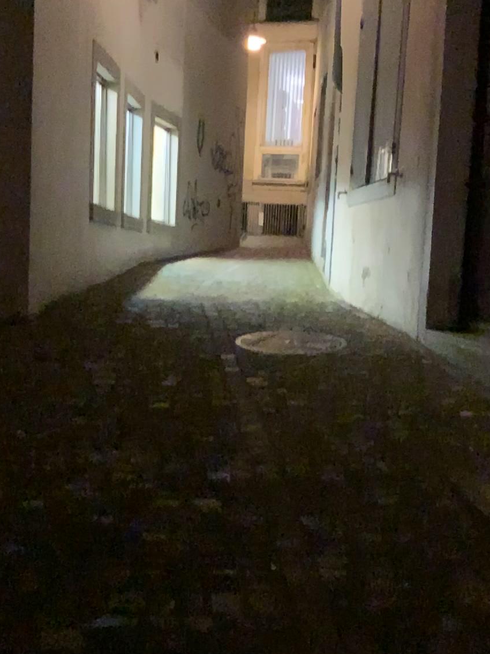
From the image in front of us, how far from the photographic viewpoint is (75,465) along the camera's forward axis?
10.9ft

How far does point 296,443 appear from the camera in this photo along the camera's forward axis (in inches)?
145

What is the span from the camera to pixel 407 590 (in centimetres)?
244

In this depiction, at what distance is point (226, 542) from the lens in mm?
2684

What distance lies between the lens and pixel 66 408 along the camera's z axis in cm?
411

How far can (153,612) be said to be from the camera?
7.44 feet

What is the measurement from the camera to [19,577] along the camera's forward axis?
7.84ft

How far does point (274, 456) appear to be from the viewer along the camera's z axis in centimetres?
350

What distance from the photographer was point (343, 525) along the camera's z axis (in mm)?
2838
